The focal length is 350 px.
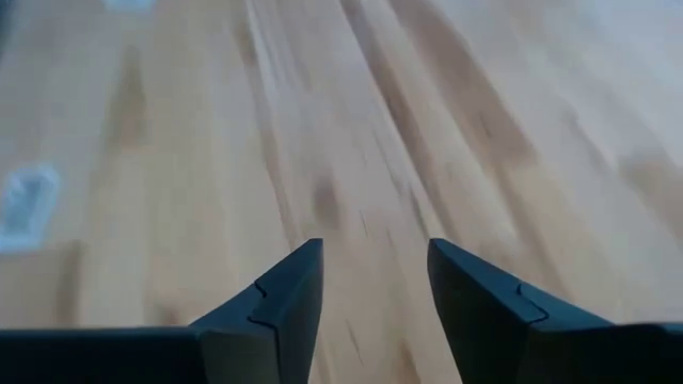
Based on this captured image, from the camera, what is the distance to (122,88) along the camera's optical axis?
0.284 metres

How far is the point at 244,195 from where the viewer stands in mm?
232

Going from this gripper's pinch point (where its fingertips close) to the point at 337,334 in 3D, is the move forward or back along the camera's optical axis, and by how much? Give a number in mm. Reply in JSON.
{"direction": "forward", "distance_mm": 78}

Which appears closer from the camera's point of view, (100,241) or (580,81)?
(100,241)

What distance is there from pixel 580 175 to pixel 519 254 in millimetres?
77

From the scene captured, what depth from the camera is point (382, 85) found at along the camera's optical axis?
0.909 feet

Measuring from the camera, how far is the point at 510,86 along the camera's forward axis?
27.3 cm

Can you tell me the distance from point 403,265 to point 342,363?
6.4 cm

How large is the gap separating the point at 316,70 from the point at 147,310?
0.212m

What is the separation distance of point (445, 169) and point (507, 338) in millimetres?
183

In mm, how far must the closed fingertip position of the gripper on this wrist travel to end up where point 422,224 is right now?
114

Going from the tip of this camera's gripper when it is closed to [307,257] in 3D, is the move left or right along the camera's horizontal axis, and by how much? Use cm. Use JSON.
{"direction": "left", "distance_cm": 2.1}

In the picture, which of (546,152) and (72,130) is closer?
(546,152)

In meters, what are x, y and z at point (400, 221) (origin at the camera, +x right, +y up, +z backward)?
(0.033, -0.018, -0.219)

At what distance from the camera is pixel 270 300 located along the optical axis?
6.7cm

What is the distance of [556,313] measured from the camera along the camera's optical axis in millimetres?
61

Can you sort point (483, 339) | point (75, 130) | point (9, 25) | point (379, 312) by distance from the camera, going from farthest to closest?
point (9, 25), point (75, 130), point (379, 312), point (483, 339)

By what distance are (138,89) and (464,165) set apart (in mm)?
266

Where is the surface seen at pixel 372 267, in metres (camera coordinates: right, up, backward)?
(0.014, -0.044, -0.205)

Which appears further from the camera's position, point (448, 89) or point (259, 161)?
point (448, 89)

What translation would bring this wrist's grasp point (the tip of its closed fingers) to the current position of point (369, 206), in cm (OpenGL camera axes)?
(0.3, 1.0, -11.6)

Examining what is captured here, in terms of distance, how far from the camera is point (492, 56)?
0.291 metres

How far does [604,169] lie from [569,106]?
0.058 m

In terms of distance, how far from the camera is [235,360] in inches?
1.69

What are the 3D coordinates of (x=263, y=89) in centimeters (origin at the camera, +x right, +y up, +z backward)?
(-6.9, 8.4, -27.9)

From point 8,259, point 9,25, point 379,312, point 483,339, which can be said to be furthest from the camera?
point 9,25

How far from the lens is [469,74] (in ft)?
0.922
